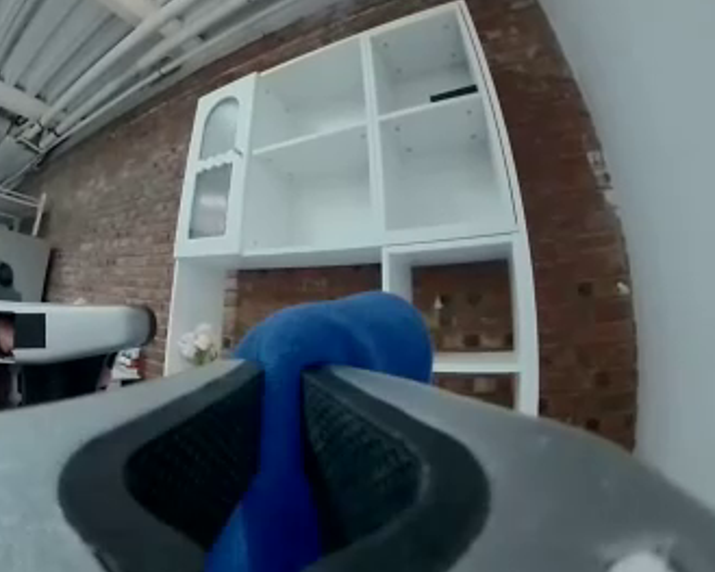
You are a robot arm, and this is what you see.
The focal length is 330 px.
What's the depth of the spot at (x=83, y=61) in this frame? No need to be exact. 58 in from the camera.
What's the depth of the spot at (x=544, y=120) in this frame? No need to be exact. 35 in from the camera.
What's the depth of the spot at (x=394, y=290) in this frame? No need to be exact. 30 in from the camera.
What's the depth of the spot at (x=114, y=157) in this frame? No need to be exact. 68 in from the camera.
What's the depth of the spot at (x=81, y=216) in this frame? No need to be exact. 73 in from the camera.
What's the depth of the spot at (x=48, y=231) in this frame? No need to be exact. 82 in from the camera.
